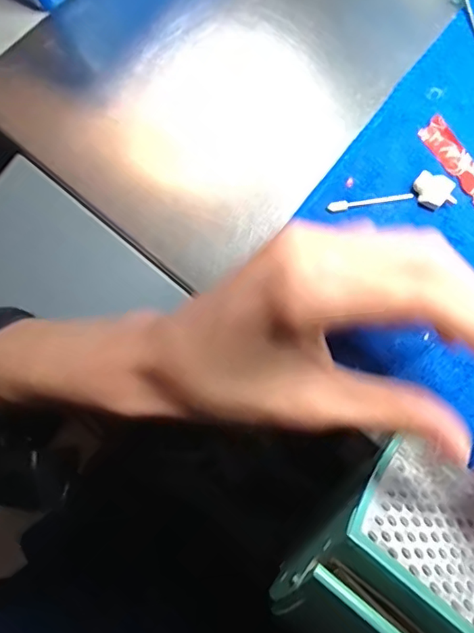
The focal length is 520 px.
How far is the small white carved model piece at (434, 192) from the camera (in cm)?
28.8
